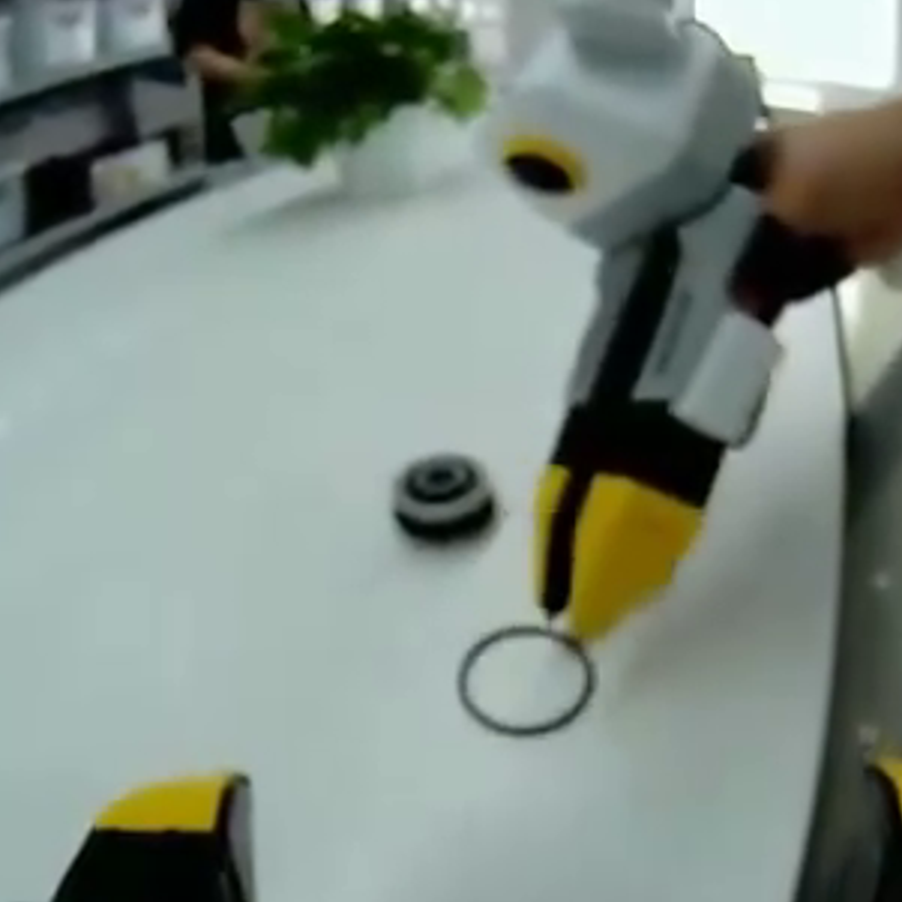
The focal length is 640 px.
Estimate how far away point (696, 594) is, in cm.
23.2
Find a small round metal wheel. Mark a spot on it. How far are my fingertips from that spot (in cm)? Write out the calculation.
Where the fingertips would meet: at (562, 784), depth ≈ 11.6 cm
Small round metal wheel: at (445, 495), depth ≈ 25.5 cm
Ahead = object depth - fingertip depth = 25.5 - 11.6 = 13.9 cm
Right of the fingertips ≈ -4.4 cm
Down from the fingertips ≈ -5.4 cm
Distance = √(ahead² + right² + down²) = √(13.9² + (-4.4)² + (-5.4)²) = 15.5 cm
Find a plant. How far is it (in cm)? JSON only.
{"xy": [337, 76], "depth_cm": 65.6}
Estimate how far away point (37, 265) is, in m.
1.788
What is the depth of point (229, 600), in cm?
23.6
